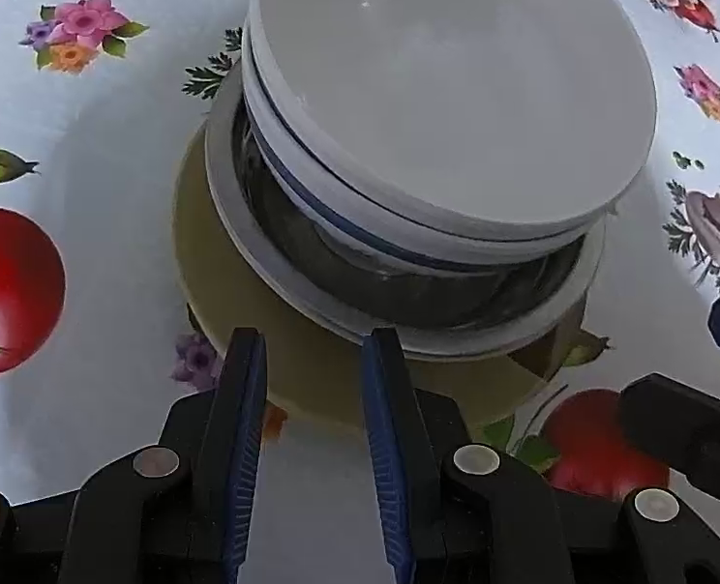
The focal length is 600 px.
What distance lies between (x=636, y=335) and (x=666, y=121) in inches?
6.10

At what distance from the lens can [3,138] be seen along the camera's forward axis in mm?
205

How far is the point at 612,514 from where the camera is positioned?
0.08m

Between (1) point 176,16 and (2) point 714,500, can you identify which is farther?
(1) point 176,16

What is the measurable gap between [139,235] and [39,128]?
2.68 inches

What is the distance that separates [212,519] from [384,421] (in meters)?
0.03

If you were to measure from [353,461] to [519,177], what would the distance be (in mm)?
110

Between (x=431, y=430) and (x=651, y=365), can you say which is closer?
(x=431, y=430)

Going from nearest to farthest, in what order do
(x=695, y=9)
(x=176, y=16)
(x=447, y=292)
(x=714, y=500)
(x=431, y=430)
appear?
(x=431, y=430) < (x=447, y=292) < (x=714, y=500) < (x=176, y=16) < (x=695, y=9)

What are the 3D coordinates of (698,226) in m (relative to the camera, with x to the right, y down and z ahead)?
(0.185, -0.028, 0.286)

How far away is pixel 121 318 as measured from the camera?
192 millimetres

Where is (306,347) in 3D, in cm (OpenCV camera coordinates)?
(-1.5, 1.6, 17.2)

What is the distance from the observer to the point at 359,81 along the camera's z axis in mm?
128

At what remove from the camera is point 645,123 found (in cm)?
13.8

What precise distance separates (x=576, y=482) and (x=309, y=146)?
167 mm

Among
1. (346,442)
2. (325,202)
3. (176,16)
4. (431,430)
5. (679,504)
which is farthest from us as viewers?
(176,16)

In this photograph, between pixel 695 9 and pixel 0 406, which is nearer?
pixel 0 406

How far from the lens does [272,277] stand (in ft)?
0.48

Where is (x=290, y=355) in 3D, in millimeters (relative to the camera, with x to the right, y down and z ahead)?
(-20, 18, 170)

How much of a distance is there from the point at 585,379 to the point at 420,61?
0.15 metres

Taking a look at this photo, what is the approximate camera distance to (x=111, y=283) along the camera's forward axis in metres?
0.20

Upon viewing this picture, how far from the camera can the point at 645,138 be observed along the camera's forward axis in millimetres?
136

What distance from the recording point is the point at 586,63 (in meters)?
0.15
